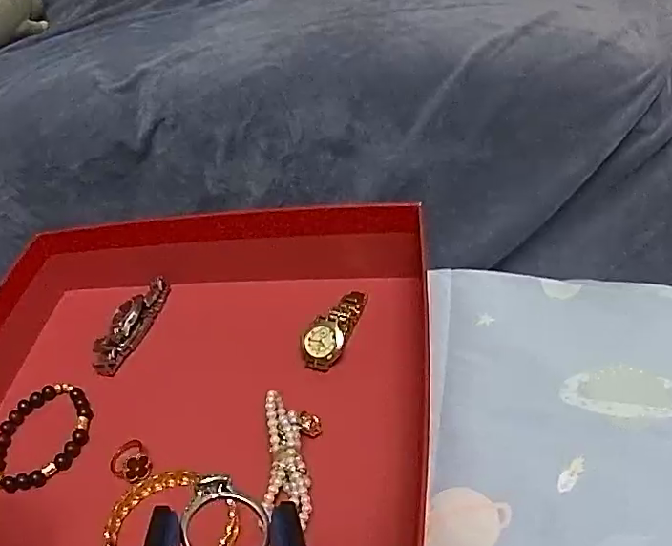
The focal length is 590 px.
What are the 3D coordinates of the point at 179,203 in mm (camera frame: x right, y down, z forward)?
(-211, -98, 788)

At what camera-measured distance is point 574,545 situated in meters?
0.202

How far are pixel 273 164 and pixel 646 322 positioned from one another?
54.1cm

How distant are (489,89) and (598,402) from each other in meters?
0.502

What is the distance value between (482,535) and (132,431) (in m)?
0.174

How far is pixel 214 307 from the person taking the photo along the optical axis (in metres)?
0.336

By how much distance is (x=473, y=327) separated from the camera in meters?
0.298

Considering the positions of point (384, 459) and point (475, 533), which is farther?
point (384, 459)

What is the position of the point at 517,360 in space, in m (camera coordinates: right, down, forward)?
(0.090, 0.040, 0.278)

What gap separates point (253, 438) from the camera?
262mm

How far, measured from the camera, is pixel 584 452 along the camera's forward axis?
0.765 feet

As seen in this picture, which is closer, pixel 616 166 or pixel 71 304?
pixel 71 304

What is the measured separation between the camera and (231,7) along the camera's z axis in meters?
0.900

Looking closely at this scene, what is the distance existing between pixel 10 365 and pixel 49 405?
4.2cm

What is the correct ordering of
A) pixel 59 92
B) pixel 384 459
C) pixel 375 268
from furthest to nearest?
pixel 59 92 > pixel 375 268 > pixel 384 459

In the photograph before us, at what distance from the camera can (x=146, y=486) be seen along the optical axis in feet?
0.796

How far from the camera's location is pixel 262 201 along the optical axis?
2.514 feet

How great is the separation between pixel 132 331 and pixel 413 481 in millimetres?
180

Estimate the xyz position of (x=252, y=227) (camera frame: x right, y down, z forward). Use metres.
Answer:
(-0.046, -0.026, 0.327)

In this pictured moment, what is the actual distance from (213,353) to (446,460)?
0.452ft

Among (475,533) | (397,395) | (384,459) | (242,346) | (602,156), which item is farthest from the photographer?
(602,156)

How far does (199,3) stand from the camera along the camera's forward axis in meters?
0.966
